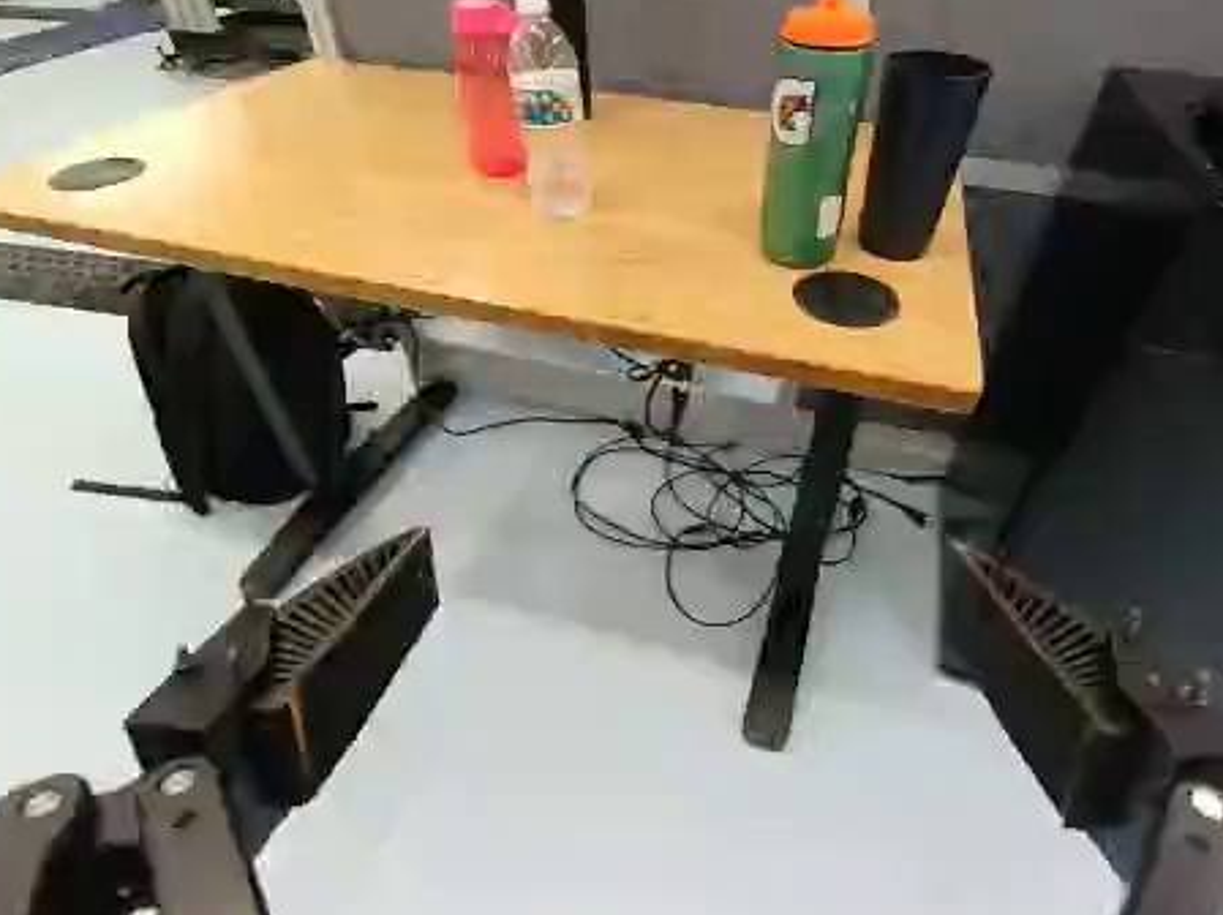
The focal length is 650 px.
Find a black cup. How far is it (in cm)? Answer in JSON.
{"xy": [930, 88], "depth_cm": 49.8}
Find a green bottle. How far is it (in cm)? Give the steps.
Position in the image: (815, 96)
Edges: (771, 121), (854, 132)
Size in pixels = sqrt((854 - 771)^2 + (132 - 121)^2) = 84 px
Actual size: about 6.9 cm
Distance = focal length * actual size / size in pixels = 650 * 6.9 / 84 = 53.4 cm
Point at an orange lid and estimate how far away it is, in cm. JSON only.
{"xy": [829, 25], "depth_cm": 47.4}
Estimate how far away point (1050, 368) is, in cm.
78.9
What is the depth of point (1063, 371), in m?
0.739
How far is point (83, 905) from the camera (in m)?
0.100
